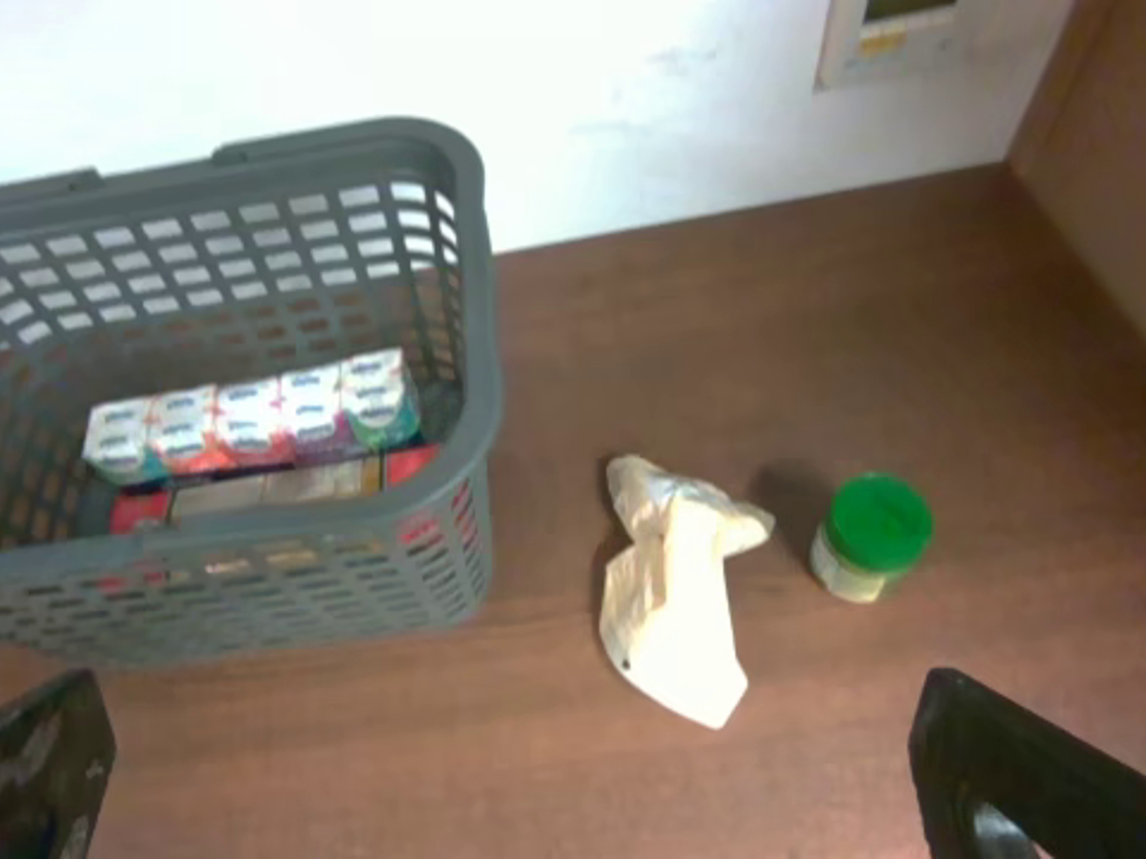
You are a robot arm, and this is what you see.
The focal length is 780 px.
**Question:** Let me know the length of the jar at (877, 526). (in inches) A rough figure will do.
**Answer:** I'd put the jar at (877, 526) at 4 in.

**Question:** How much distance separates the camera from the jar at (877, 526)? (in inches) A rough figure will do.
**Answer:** The depth is 21 in.

